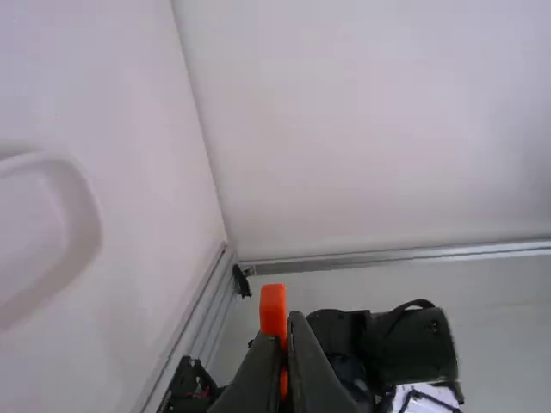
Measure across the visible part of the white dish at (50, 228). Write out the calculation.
Physical span ≈ 16.1 cm
Edges: (50, 154), (50, 297)
Span in the image = 297 - 154 = 143 px
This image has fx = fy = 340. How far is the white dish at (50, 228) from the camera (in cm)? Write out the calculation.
Depth = focal length · physical span / span in the image = 340 · 16.1 / 143 = 38.3 cm
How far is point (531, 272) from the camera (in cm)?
88.2
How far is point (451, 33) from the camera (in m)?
0.762
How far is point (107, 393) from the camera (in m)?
0.452
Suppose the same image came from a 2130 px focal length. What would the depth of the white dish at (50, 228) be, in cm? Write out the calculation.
Depth = focal length · physical span / span in the image = 2130 · 16.1 / 143 = 239.8 cm
